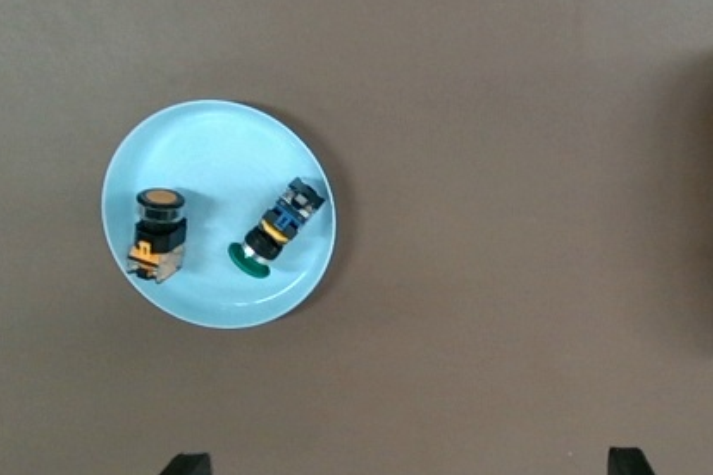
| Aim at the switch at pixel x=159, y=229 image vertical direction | Up |
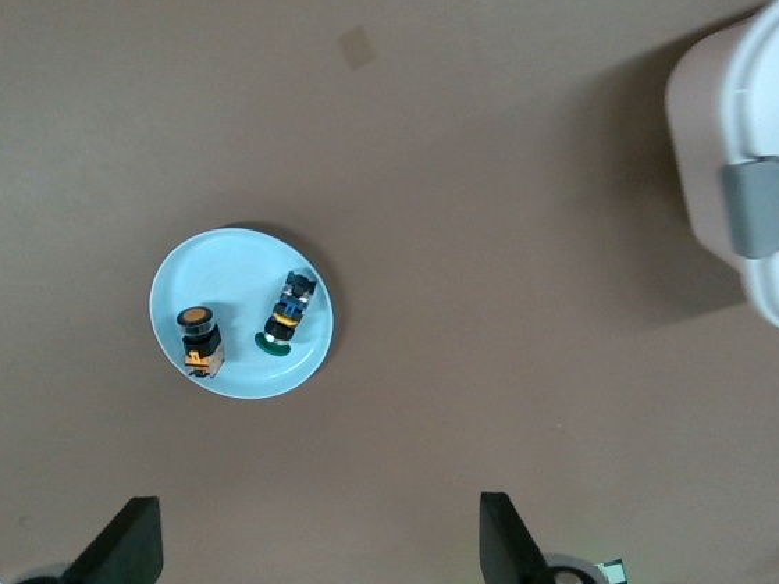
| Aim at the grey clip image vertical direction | Up |
